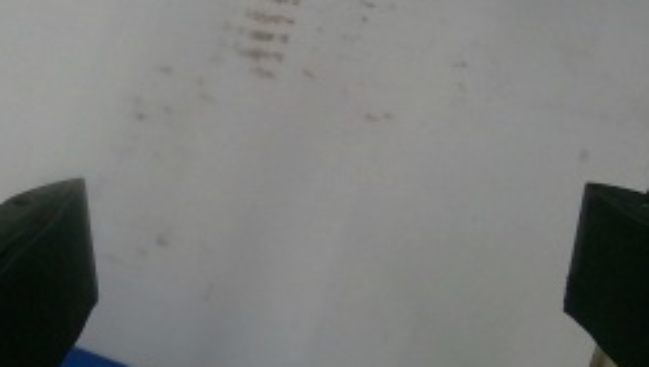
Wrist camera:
is the surface at (109, 6) behind the surface at (611, 303) depth-wise
Answer:
yes
From the viewpoint of this shot, is the surface at (174, 115) under 22 cm away?
Answer:
no
How far back from the lens is the surface at (115, 73)? No need to be exact.
Answer:
33 cm
In this photo, does the surface at (53, 37) lie less than 60 cm from the point the shot was taken from?
Answer:
yes
Find the real distance, not the image one, between the surface at (109, 6) and the surface at (115, 73). No need to be exact.
Answer:
4 cm
Compute the depth of the surface at (314, 202) in camera coordinates. No need to be exact.
Answer:
33 cm
Distance from the surface at (60, 19) to the surface at (314, 202)? No need to be exact.
Answer:
19 cm
